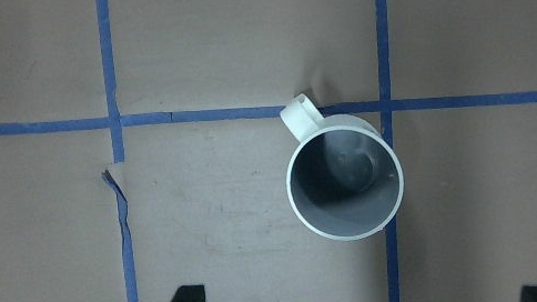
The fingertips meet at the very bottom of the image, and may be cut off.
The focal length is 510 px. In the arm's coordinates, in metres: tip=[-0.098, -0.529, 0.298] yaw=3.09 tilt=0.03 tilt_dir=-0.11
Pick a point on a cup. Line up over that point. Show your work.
Cup: at (344, 172)
Spot straight below the gripper: (341, 142)
Gap right in the image ≈ 0.002 m
Gap up in the image ≈ -0.027 m
Image right, in the arm's axes = (cos(yaw), sin(yaw)) = (cos(3.09), sin(3.09)) = (-0.999, 0.052)
Image up, in the arm's axes = (-sin(yaw), cos(yaw)) = (-0.052, -0.999)
Move = gap right * image right + gap up * image up = 0.002 * (-0.999, 0.052) + (-0.027) * (-0.052, -0.999) = (-0.001, 0.027) m
Goal = tip + move = (-0.098, -0.529) + (-0.001, 0.027) = (-0.099, -0.502) m
Length of the move = sqrt((-0.001)^2 + 0.027^2) = 0.027 m
Lined up to begin with (within 0.02 m)? 0.027 >= 0.02, so no
